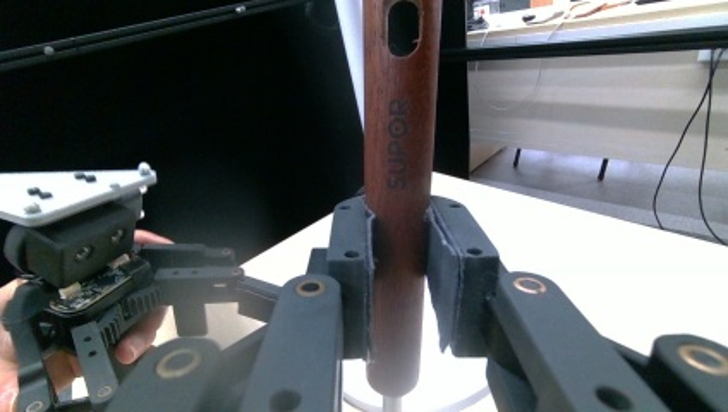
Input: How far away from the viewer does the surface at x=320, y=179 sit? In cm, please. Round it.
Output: about 123 centimeters
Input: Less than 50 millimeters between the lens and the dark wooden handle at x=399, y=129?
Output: no
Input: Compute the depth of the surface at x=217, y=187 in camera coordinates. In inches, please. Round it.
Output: about 41 inches
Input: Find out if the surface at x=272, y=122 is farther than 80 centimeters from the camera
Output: yes
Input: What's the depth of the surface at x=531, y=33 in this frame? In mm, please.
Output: about 1504 millimeters
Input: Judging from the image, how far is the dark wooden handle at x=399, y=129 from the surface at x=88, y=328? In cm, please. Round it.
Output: about 18 centimeters
